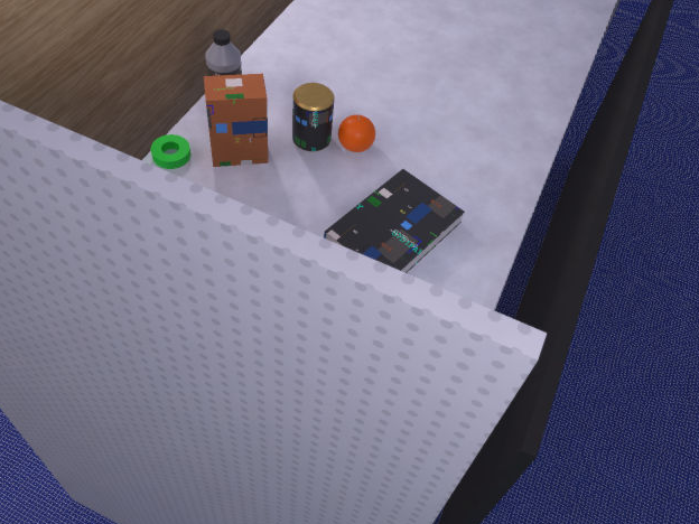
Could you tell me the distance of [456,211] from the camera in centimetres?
119.1

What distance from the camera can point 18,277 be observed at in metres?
0.663

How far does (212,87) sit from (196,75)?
73.2 cm

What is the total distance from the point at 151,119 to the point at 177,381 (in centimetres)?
116.3

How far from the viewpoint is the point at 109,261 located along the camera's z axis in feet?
1.793

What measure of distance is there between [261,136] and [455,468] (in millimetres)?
792

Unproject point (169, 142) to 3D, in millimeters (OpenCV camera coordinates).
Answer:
(-327, -217, 1247)

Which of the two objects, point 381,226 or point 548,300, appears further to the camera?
point 548,300

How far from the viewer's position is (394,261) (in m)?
1.117

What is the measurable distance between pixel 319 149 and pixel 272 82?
215mm

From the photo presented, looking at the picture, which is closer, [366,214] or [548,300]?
[366,214]

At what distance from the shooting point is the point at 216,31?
4.046ft

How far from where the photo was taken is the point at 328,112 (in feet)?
3.995

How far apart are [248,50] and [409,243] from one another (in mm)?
602

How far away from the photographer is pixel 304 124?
1229mm

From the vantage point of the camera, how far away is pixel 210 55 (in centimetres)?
124.9

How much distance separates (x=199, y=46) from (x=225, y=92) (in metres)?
0.720

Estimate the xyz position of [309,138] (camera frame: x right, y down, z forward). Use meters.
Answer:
(-0.073, -0.227, 1.252)

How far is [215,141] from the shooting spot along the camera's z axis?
1.192 m

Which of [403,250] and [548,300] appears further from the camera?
[548,300]

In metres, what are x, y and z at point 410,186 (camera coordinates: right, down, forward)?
(0.109, -0.135, 1.216)
